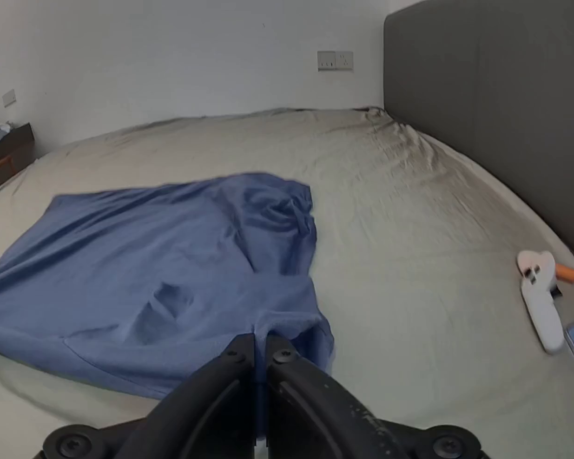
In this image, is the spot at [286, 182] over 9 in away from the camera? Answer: Yes
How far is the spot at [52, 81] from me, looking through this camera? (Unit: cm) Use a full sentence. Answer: The camera sees the spot at [52, 81] at a depth of 101.1 cm.
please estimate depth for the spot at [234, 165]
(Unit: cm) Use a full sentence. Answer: The z-distance from the camera to the spot at [234, 165] is 64.4 cm.
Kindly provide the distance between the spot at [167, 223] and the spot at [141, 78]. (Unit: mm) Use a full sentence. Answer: The distance from the spot at [167, 223] to the spot at [141, 78] is 1206 mm.
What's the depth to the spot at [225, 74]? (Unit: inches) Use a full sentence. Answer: The spot at [225, 74] is at a depth of 44.7 in.
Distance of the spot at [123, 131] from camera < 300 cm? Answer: Yes
